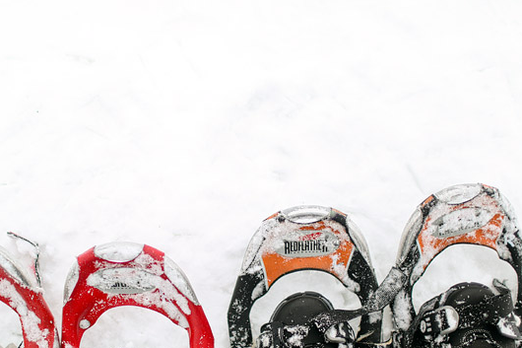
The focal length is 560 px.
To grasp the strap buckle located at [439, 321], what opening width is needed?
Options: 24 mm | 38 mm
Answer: 38 mm
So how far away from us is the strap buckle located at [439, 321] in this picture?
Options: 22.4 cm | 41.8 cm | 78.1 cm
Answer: 78.1 cm
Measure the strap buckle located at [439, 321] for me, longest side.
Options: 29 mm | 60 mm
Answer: 60 mm
